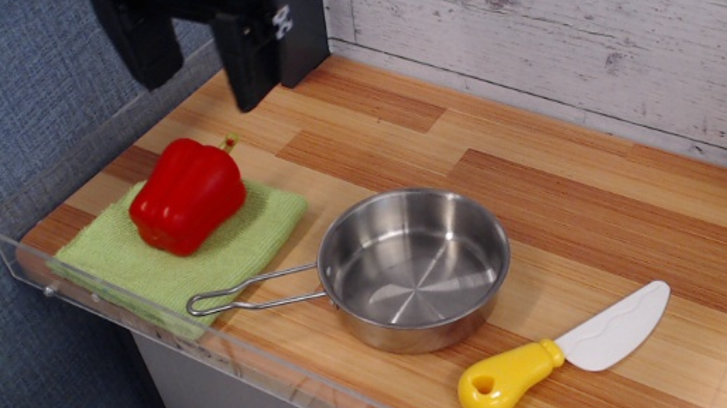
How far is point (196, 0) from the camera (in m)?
0.356
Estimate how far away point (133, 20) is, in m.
0.377
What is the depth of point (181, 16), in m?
0.364
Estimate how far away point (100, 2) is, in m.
0.365
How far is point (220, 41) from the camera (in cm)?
35.0
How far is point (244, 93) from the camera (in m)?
0.368
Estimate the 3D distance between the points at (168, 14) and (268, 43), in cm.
4.3
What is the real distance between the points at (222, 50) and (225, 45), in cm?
0.3
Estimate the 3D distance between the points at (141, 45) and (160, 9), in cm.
2.6
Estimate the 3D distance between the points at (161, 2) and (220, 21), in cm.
4.0
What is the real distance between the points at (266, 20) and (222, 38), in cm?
2.0
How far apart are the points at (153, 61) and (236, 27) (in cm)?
7.3
